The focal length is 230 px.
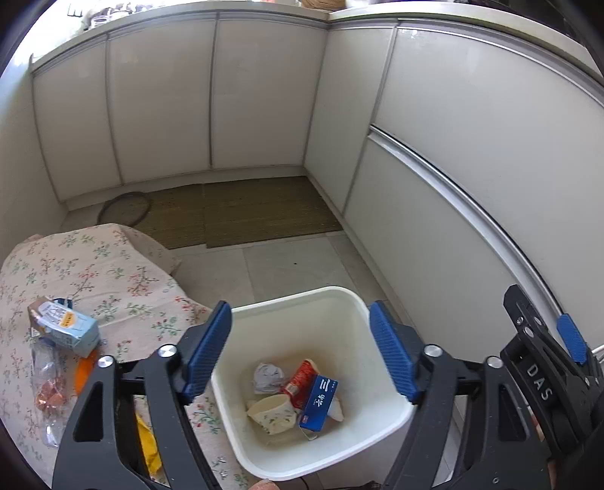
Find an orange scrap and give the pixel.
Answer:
(85,371)

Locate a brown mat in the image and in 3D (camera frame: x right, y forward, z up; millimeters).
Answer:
(245, 211), at (-205, 831, 128)

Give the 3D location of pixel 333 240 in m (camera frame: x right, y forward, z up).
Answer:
(0.108, 0.792, 0.020)

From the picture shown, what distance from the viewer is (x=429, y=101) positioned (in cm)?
34.3

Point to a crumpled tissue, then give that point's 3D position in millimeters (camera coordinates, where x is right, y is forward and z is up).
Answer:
[268,377], at (-64, 391, -250)

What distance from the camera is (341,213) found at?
75.6 centimetres

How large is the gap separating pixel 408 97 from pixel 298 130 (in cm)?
55.3

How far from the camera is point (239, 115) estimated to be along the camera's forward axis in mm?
737

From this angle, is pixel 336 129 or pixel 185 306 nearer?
pixel 185 306

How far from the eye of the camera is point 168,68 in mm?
502

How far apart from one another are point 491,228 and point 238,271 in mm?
614

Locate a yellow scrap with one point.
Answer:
(147,445)

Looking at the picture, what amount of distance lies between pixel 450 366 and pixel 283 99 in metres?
0.91

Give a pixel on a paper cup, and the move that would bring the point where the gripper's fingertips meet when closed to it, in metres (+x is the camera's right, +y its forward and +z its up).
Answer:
(272, 413), offset (-0.055, 0.221, -0.277)

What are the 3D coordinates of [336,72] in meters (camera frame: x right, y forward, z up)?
(0.113, 0.609, 0.577)

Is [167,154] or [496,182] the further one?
[167,154]

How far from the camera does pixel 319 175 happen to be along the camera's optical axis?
870 millimetres

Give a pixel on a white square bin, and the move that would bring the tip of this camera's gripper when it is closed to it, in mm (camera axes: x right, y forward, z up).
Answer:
[351, 302], offset (72, 194, -45)

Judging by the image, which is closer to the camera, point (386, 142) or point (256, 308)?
point (256, 308)

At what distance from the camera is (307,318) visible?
34.5 centimetres

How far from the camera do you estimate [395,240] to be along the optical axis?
52.6cm

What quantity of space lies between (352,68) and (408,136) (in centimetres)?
32.0

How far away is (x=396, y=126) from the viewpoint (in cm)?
45.0
